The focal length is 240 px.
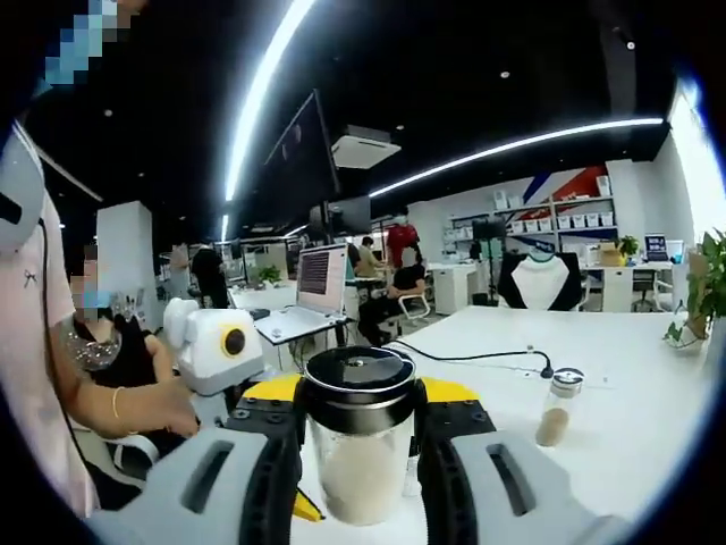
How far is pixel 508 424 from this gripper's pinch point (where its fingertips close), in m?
0.321

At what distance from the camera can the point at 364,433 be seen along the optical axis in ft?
0.276

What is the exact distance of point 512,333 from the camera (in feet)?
1.879

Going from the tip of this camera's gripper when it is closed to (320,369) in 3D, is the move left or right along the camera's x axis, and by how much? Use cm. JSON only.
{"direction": "left", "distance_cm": 2.9}

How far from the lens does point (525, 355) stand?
437mm

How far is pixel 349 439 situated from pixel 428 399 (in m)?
0.039

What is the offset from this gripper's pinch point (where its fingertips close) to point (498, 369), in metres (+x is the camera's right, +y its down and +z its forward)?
(0.291, 0.157, 0.297)

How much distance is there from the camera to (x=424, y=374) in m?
0.488

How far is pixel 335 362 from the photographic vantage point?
10.8cm

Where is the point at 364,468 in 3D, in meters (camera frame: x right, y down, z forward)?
(0.002, 0.093, 0.085)

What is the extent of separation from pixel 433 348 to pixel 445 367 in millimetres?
113

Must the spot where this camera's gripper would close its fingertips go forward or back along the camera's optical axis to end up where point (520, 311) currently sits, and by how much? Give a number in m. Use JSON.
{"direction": "forward", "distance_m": 0.582}

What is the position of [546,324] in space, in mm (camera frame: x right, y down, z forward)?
(570, 160, 554)

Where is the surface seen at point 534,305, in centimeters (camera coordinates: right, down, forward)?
(67.3, 13.1, 73.2)

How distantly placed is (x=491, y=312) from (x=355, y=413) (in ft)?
2.799

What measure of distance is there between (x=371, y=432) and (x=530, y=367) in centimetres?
49.4

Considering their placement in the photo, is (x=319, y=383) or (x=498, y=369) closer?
(x=319, y=383)

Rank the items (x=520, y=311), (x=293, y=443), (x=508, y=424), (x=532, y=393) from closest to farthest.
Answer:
1. (x=293, y=443)
2. (x=508, y=424)
3. (x=532, y=393)
4. (x=520, y=311)

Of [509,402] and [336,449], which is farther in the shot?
[509,402]

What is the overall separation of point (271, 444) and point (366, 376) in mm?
51

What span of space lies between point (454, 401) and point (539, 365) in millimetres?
492

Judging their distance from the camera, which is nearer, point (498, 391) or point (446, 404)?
point (446, 404)

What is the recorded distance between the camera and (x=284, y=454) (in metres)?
0.053

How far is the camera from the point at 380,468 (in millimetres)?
88

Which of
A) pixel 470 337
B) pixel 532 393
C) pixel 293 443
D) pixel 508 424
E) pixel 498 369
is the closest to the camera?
pixel 293 443

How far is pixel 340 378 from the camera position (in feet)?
0.307

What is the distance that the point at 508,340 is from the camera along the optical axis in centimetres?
54.0
